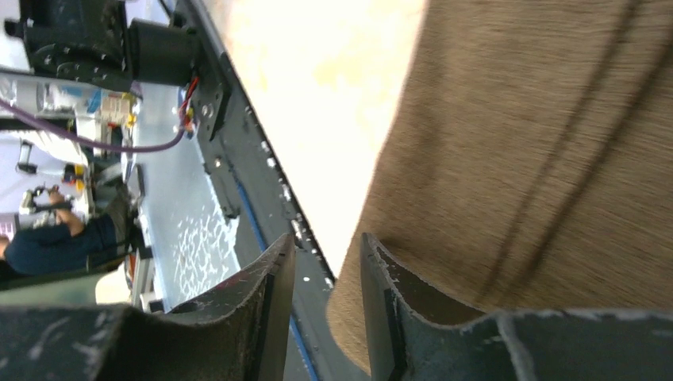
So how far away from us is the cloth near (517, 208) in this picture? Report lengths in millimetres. 120 millimeters
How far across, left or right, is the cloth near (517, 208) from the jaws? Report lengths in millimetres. right 68 millimeters
